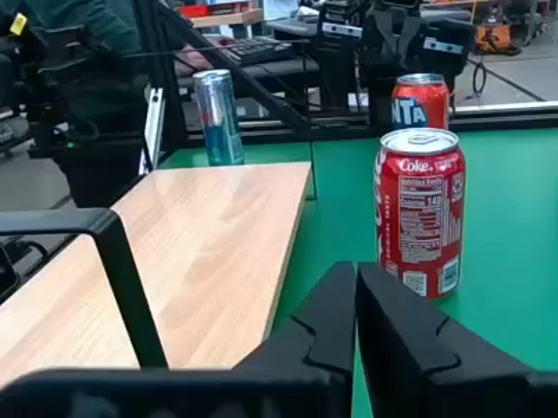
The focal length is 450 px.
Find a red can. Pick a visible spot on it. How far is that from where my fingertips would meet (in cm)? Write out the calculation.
Where the fingertips would meet: at (353, 281), depth ≈ 10.9 cm
Red can: at (421, 97), depth ≈ 52.9 cm
Ahead = object depth − fingertip depth = 52.9 − 10.9 = 42.0 cm
Right of the fingertips ≈ 12.0 cm
Down from the fingertips ≈ -14.3 cm
Total distance = √(ahead² + right² + down²) = √(42.0² + 12.0² + (-14.3)²) = 46.0 cm
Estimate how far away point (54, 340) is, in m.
0.28
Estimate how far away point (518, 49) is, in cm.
418.9
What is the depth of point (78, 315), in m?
0.30
